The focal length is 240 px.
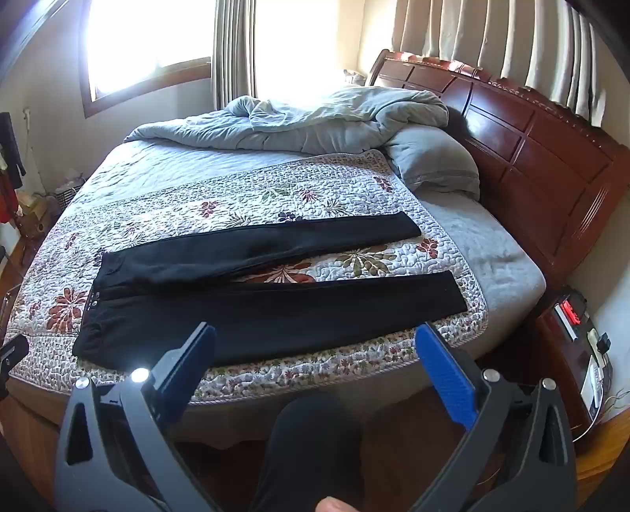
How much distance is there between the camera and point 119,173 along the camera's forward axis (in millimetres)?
897

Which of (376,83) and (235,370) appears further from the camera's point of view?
(376,83)

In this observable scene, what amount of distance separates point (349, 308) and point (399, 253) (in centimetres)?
19.8

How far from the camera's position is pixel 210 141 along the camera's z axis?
3.263ft

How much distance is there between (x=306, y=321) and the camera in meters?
0.414

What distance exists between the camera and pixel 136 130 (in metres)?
1.166

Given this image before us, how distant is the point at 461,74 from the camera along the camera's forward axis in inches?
28.96

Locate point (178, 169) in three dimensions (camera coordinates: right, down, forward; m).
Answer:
(-0.619, -0.395, 0.900)

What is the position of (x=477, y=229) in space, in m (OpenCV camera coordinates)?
(0.502, -0.089, 0.636)

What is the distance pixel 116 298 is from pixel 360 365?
54.0 centimetres

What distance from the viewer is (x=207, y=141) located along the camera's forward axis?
0.999 metres

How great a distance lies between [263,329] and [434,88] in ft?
4.314

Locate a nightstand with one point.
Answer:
(566, 356)

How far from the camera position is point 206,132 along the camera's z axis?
1.004 metres

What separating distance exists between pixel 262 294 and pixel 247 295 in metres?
0.028

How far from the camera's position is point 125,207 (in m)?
0.687

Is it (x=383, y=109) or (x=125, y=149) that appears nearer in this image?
(x=383, y=109)

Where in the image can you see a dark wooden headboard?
(532,158)

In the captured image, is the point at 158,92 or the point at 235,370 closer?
the point at 235,370
